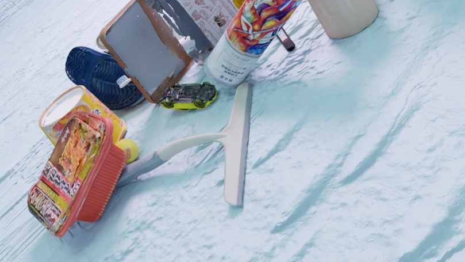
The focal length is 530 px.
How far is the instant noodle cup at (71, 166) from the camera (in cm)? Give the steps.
Opposite edges: (110, 119), (50, 232)
Real size ~ 20.1 cm
Apparent size = sqrt((110 - 50)**2 + (232 - 119)**2) = 128 px
Distance from the camera = focal length * real size / apparent size = 530 * 20.1 / 128 = 83.2 cm
